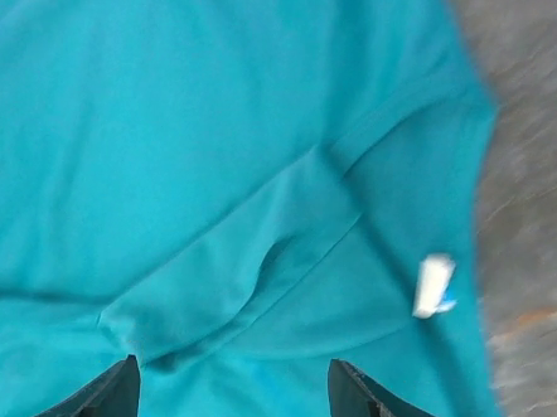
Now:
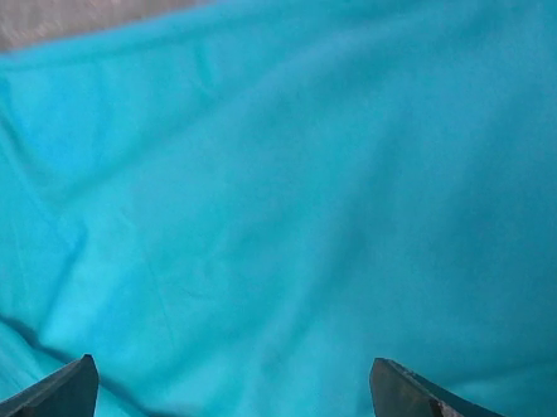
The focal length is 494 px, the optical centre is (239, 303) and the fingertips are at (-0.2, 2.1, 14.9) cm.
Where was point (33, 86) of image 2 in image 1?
out of view
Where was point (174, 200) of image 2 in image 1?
out of view
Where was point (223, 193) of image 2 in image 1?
[0, 102]
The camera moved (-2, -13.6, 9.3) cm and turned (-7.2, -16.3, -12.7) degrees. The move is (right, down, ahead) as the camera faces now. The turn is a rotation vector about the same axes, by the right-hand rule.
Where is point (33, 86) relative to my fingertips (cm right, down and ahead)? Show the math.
Same point in image 1: out of view, so can't triangulate
Estimated depth ≈ 30.0 cm
Right of the camera ≈ -12.7 cm
Down from the camera ≈ -13.4 cm
From the fingertips = (right, down, depth) - fingertips = (-12.7, -13.4, 30.0) - (-0.2, 2.1, 14.9) = (-12.5, -15.5, 15.1) cm
Between the fingers? no
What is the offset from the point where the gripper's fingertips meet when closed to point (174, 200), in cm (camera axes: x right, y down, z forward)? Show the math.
Same point in image 1: out of view, so can't triangulate
Estimated depth ≈ 24.0 cm
Right of the camera = (x - centre x) * depth / focal length = (174 - 239) * 24.0 / 494 = -3.2 cm
Down from the camera = (y - centre y) * depth / focal length = (200 - 303) * 24.0 / 494 = -5.0 cm
From the fingertips = (right, down, depth) - fingertips = (-3.2, -5.0, 24.0) - (-0.2, 2.1, 14.9) = (-3.0, -7.1, 9.1) cm
Between the fingers? no
